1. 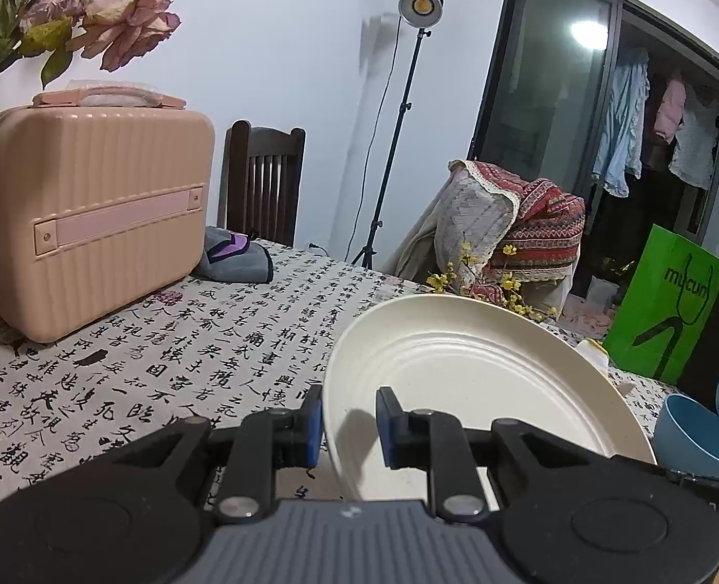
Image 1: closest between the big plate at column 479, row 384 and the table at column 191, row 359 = big plate
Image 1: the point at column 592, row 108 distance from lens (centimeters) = 169.7
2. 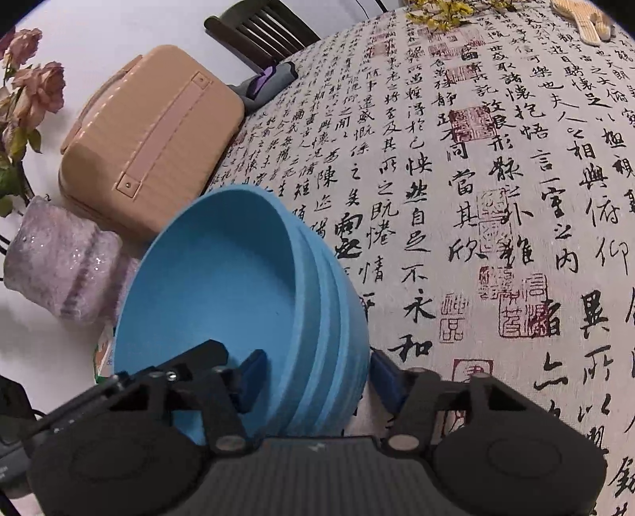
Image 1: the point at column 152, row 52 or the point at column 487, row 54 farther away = point at column 487, row 54
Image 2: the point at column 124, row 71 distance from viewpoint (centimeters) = 30.9
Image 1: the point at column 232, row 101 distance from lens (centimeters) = 78.8
